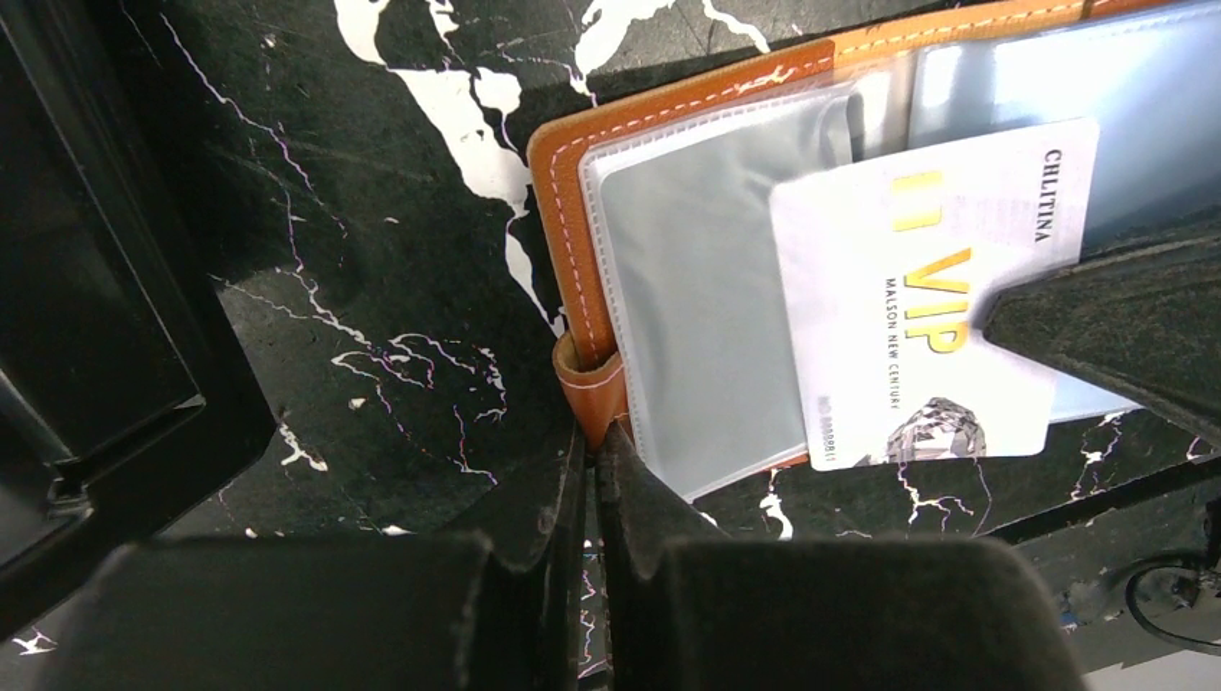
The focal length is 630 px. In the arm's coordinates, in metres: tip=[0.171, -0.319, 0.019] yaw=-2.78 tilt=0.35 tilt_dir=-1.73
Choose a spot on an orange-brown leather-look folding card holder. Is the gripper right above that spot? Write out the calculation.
Orange-brown leather-look folding card holder: pixel (765, 75)
Going straight down, the gripper lands at: (587, 418)
Error right in the picture: about 0.030 m
Error up in the picture: about 0.079 m
Picture right, in the arm's axes = (cos(yaw), sin(yaw)) = (cos(-2.78), sin(-2.78)) = (-0.935, -0.354)
Picture up, in the arm's axes = (-sin(yaw), cos(yaw)) = (0.354, -0.935)
Move = error right * picture right + error up * picture up = 0.030 * (-0.935, -0.354) + 0.079 * (0.354, -0.935) = (0.000, -0.084) m
New position = tip + move = (0.171, -0.319) + (0.000, -0.084) = (0.171, -0.403) m
Length of the move = sqrt(0.000^2 + (-0.084)^2) = 0.084 m
Lined up (within 0.02 m)? 0.084 >= 0.02, so no
